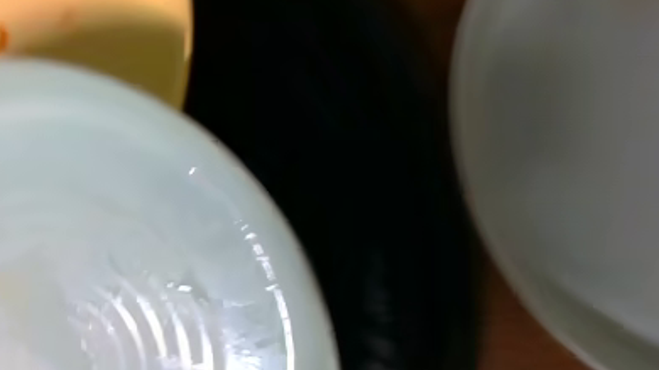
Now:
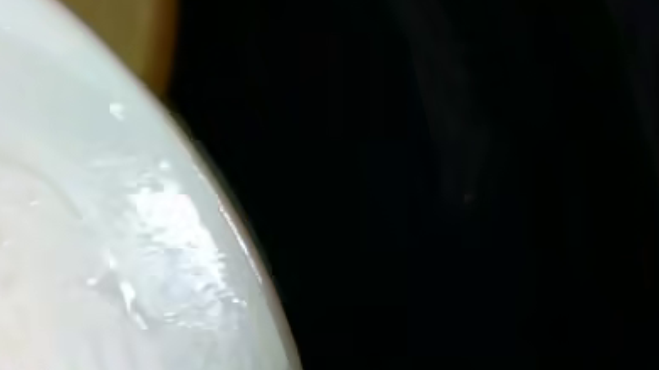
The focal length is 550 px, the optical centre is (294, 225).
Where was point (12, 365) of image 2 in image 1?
[42, 336]
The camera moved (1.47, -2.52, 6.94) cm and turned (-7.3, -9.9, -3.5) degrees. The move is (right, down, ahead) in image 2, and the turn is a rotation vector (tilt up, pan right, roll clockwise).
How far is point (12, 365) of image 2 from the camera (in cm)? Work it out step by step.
In image 1: (42, 336)
Lens distortion: small
With the camera's turn undone = (42, 336) rotated by (7.3, 9.9, 3.5) degrees = (149, 248)
Shift in x = 149 - 12 = 137 px
Pixels from centre = 149 - 294 = -145 px
Depth = (focal length * move right - pixels from centre * move ahead) / shift = (550 * 1.47 - (-145) * 6.94) / 137 = (808.5 - (-1006.3)) / 137 = 1814.8 / 137 = 13.2 cm
